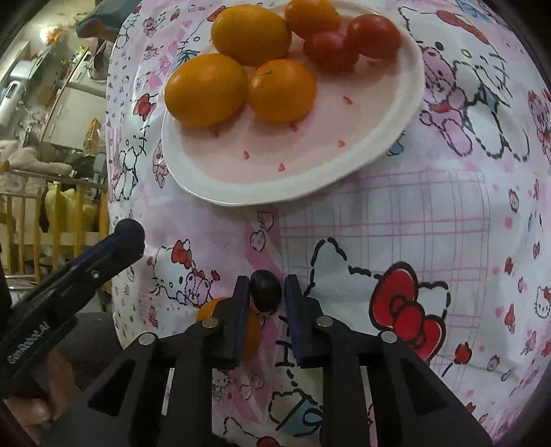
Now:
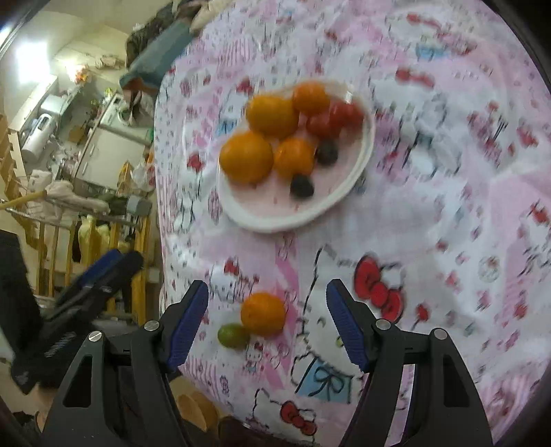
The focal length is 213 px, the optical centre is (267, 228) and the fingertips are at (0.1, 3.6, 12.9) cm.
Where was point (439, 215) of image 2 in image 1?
[512, 218]
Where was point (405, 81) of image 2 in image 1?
[451, 23]
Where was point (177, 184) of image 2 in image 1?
[121, 136]
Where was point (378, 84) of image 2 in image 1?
[413, 18]
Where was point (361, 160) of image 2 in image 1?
[403, 104]
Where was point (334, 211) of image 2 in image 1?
[349, 179]
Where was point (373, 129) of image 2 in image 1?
[420, 61]
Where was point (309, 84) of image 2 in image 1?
out of view
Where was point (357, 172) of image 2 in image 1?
[399, 121]
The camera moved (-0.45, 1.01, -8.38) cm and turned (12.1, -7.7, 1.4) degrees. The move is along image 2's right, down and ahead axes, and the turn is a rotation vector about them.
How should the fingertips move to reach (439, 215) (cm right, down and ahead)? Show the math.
Match in image 1: (512, 218)
Lens distortion: too large to triangulate
Depth ≈ 11.5 cm
Right of the camera ≈ 12.3 cm
Down from the camera ≈ -0.9 cm
From the fingertips = (right, down, depth) - fingertips = (12.3, -0.9, 11.5) - (0.1, 3.6, 12.9) = (12.2, -4.5, -1.4) cm
Between the fingers? no
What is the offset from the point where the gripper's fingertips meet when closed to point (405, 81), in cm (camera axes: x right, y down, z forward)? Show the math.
Match in image 1: (451, 23)
Lens distortion: too large to triangulate
Depth ≈ 14.0 cm
Right of the camera ≈ 13.9 cm
Down from the camera ≈ -14.9 cm
From the fingertips = (right, down, depth) - fingertips = (13.9, -14.9, 14.0) - (0.1, 3.6, 12.9) = (13.8, -18.5, 1.1) cm
Between the fingers? no
